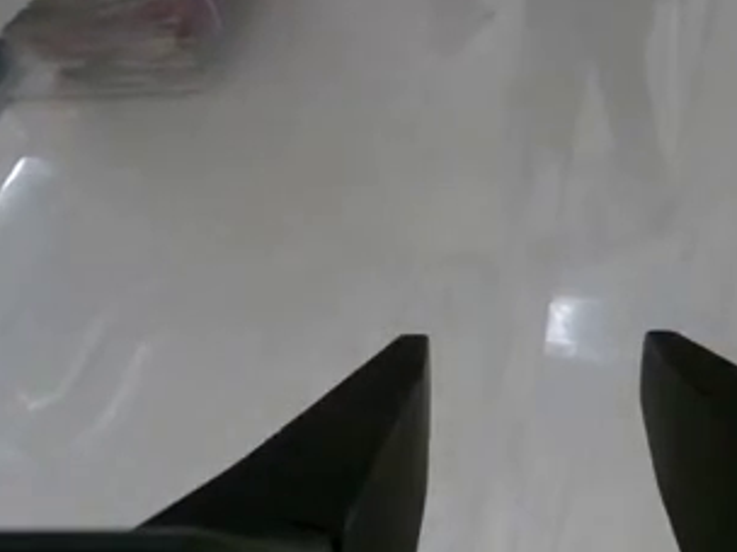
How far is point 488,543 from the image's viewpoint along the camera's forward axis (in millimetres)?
259

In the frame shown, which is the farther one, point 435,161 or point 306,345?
point 435,161

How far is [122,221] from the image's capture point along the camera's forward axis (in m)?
0.397

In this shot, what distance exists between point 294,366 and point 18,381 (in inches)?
4.93

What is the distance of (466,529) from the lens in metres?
0.264

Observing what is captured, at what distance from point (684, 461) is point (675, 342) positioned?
1.7 cm

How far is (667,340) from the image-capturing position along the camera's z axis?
98 mm

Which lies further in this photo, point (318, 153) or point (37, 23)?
point (37, 23)

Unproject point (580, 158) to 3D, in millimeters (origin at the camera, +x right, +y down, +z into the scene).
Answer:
(95, -52, 340)

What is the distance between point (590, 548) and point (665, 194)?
5.86 inches

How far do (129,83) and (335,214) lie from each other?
16.6 centimetres

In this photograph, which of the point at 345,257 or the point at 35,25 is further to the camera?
the point at 35,25

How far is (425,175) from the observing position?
14.17 inches

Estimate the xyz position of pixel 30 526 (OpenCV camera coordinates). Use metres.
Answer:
(-0.125, 0.094, 0.314)

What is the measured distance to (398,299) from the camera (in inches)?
12.79

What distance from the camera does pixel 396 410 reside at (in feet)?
0.268

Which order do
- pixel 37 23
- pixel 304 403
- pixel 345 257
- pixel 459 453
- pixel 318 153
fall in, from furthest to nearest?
pixel 37 23, pixel 318 153, pixel 345 257, pixel 304 403, pixel 459 453

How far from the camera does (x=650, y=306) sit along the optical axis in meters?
0.289

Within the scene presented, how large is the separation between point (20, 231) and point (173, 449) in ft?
0.543

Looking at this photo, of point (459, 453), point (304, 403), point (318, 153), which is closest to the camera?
point (459, 453)

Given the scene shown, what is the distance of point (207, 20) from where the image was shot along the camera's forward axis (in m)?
0.434

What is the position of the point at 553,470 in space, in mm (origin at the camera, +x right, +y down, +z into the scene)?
(64, 67, 266)

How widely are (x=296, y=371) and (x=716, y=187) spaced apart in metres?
0.187
